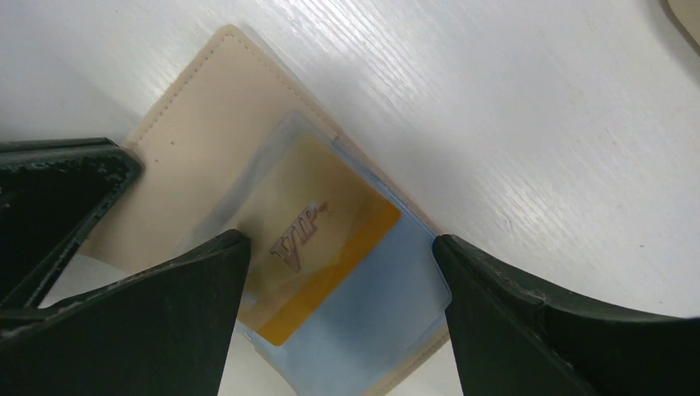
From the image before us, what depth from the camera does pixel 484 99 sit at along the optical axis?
0.483ft

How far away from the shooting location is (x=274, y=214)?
0.477 feet

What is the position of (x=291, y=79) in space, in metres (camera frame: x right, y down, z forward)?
(-0.022, -0.046, 0.141)

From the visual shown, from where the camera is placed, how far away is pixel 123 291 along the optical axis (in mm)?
79

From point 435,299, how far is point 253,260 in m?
0.079

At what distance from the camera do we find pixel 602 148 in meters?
0.156

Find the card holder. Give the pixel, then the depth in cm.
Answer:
[189,148], 14.5 cm

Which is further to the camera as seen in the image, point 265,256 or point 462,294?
point 265,256

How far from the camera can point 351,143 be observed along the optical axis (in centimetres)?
15.0

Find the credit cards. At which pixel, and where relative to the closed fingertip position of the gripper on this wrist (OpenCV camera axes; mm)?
[330, 255], offset (-4, 6, -1)

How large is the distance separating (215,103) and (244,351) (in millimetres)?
123

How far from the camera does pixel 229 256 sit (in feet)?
0.406

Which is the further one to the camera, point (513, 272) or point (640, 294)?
point (640, 294)

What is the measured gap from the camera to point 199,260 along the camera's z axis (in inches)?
4.09

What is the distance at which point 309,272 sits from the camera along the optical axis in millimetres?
149

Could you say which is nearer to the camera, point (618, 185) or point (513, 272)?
point (513, 272)

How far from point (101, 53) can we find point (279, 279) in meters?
0.113

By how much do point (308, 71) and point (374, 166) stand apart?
47 mm

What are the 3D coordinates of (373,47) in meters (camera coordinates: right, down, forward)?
(0.010, -0.058, 0.139)
